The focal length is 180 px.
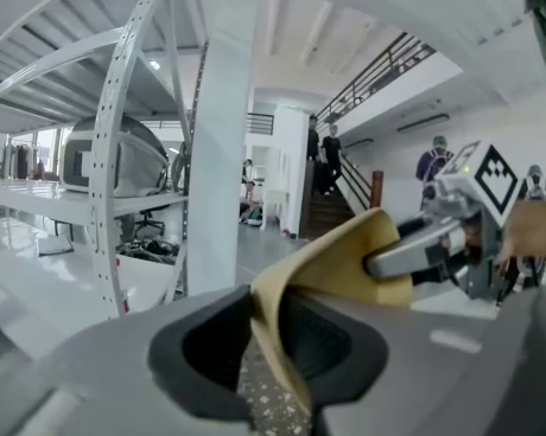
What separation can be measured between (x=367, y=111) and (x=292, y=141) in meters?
1.772

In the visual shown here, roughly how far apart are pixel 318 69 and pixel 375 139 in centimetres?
332.4

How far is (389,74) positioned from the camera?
242.6cm

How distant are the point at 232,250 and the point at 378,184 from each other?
3.043 m

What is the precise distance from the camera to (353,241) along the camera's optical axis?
166 millimetres

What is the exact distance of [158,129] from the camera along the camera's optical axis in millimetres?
4455

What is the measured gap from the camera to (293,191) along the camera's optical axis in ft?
9.270

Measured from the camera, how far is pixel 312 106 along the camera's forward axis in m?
5.549

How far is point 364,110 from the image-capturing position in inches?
125.09

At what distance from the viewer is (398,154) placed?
11.829 ft

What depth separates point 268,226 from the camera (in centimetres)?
339.8

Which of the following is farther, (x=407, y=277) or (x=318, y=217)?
(x=318, y=217)

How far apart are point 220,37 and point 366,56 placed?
19.565 feet

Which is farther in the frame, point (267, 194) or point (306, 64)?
point (306, 64)

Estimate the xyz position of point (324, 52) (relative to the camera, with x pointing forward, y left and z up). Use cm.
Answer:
(425.5, -177.9, 514.5)

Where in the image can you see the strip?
[277,337]

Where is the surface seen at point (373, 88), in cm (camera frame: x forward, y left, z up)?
(303.5, -221.5, 269.4)
